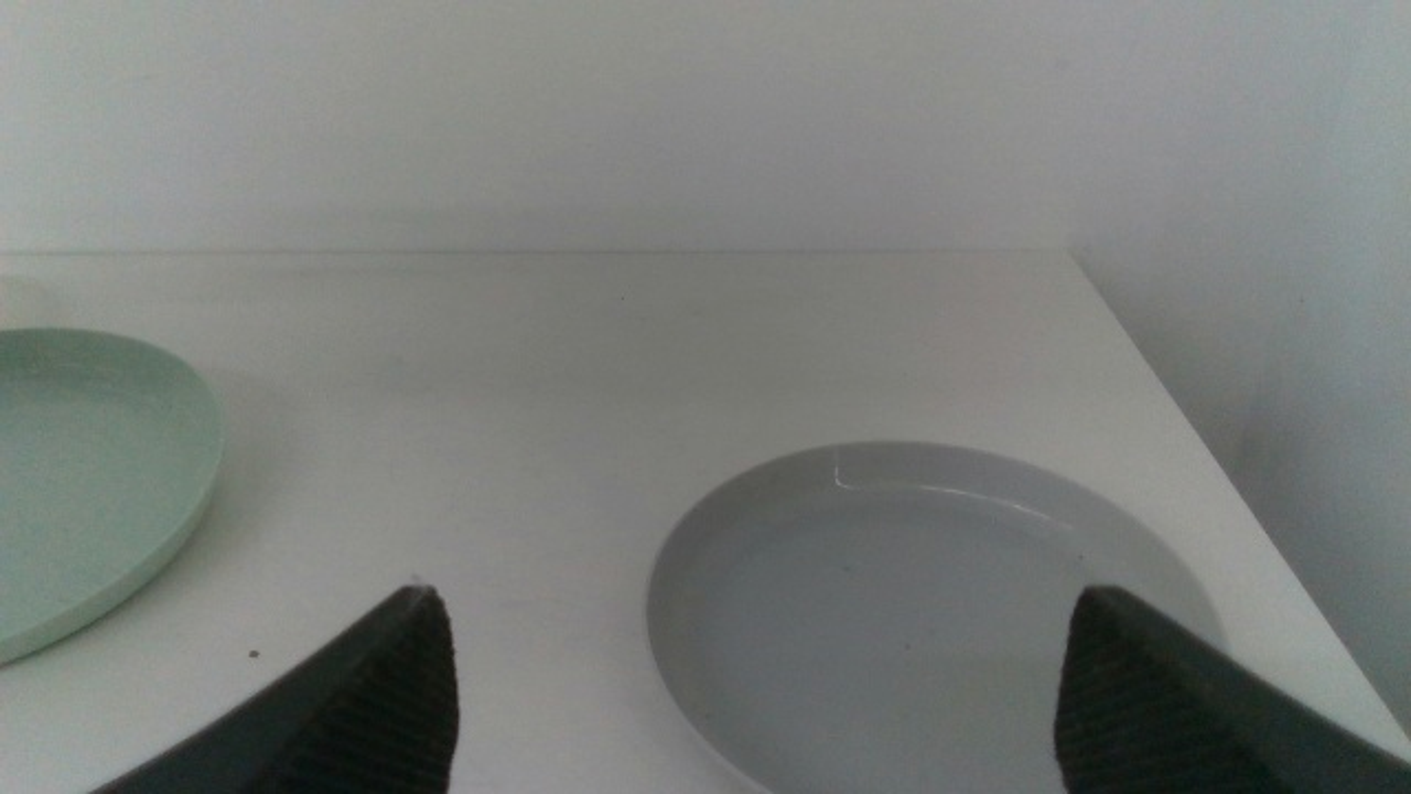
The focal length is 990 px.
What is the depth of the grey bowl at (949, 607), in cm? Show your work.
Physical span: about 18.8 cm
Opposite edges: (647, 618), (1218, 618)
Span in pixels = 1218 - 647 = 571 px
Distance = focal length * physical span / span in pixels = 990 * 18.8 / 571 = 32.6 cm
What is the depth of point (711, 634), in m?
0.338
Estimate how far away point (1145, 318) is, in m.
0.644
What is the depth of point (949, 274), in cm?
60.3
